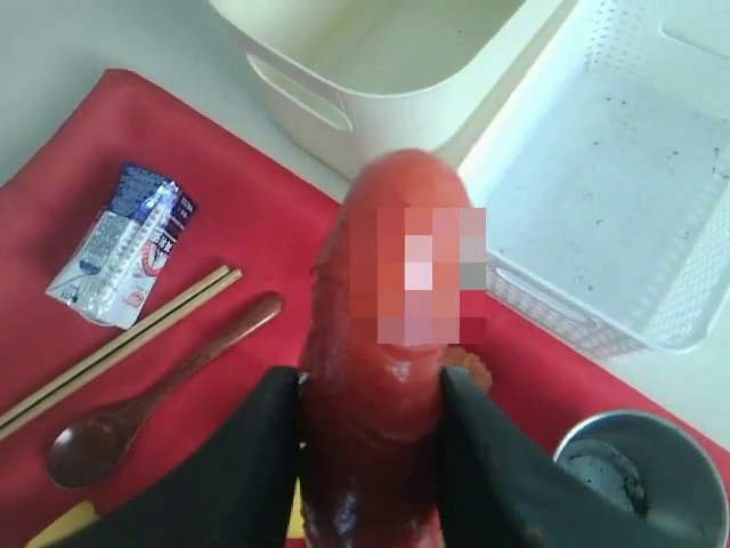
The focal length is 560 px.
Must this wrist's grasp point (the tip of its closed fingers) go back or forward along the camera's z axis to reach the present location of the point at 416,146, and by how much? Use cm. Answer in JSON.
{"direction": "forward", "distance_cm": 20.7}

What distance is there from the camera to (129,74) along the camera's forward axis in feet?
1.470

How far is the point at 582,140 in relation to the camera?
1.325 feet

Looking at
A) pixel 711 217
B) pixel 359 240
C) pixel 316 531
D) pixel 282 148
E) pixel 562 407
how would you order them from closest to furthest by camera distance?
pixel 316 531 → pixel 359 240 → pixel 562 407 → pixel 711 217 → pixel 282 148

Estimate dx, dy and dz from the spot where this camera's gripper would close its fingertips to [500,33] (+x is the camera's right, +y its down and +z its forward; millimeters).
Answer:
(67, -143, 163)

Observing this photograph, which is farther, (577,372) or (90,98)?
(90,98)

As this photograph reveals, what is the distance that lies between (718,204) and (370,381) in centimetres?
36.0

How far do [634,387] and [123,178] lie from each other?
1.166 feet

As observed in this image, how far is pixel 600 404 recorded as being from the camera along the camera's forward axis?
1.103ft

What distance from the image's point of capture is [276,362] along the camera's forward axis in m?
0.374

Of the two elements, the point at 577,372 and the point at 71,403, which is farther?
the point at 71,403

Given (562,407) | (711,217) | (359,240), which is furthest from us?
(711,217)

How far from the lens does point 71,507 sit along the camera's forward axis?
0.359m

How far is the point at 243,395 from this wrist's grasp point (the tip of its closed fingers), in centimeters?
26.9

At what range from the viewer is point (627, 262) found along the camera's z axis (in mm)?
370

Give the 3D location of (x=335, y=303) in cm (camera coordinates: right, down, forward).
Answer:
(-0.5, 0.9, 10.0)

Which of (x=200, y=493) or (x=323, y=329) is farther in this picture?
(x=323, y=329)

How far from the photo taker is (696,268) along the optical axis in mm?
338

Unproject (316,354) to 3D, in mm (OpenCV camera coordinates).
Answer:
(-8, 19, 104)

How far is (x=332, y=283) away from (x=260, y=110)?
0.374 metres

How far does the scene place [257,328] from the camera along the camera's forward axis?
381 mm

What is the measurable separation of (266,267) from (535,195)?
0.641 feet

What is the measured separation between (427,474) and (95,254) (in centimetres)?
34.4

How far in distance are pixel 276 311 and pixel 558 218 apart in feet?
0.664

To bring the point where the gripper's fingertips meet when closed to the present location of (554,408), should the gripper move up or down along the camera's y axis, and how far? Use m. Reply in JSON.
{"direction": "down", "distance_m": 0.060}

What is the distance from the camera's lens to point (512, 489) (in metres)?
0.069

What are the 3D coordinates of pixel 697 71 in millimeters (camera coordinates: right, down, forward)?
(219, -118, 370)
